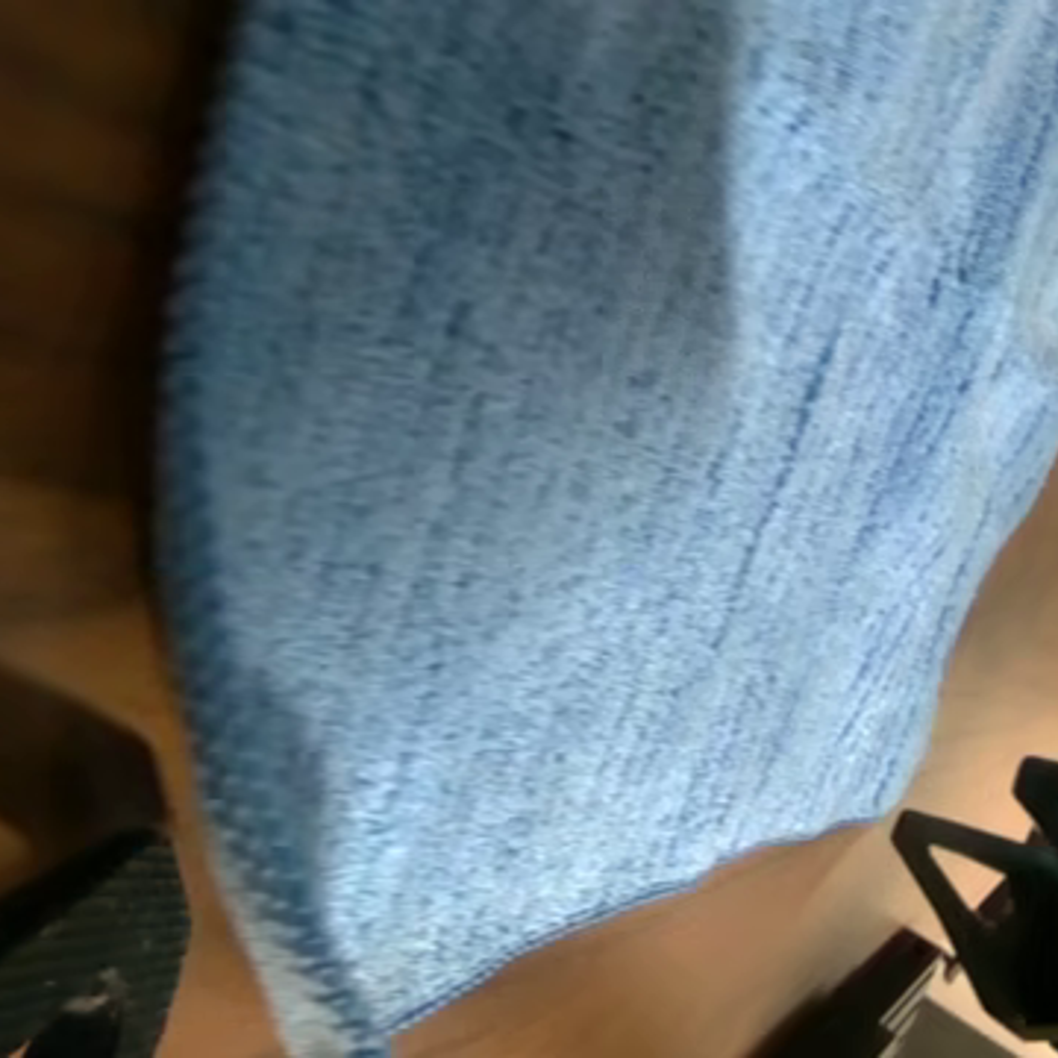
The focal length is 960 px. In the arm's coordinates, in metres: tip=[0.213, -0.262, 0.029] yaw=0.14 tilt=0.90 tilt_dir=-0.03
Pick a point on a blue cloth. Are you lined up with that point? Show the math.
Blue cloth: at (650, 274)
Where the gripper would land if lowered straight down: (353, 694)
Offset right in the picture ~ 0.056 m
Offset up in the picture ~ 0.038 m
Picture right, in the arm's axes = (cos(yaw), sin(yaw)) = (cos(0.14), sin(0.14)) = (0.990, 0.140)
Picture up, in the arm's axes = (-sin(yaw), cos(yaw)) = (-0.140, 0.990)
Move = offset right * picture right + offset up * picture up = 0.056 * (0.990, 0.140) + 0.038 * (-0.140, 0.990) = (0.050, 0.045) m
New position = tip + move = (0.213, -0.262) + (0.050, 0.045) = (0.263, -0.217) m
Length of the move = sqrt(0.050**2 + 0.045**2) = 0.067 m
Lined up (within 0.02 m)? 0.067 >= 0.02, so no
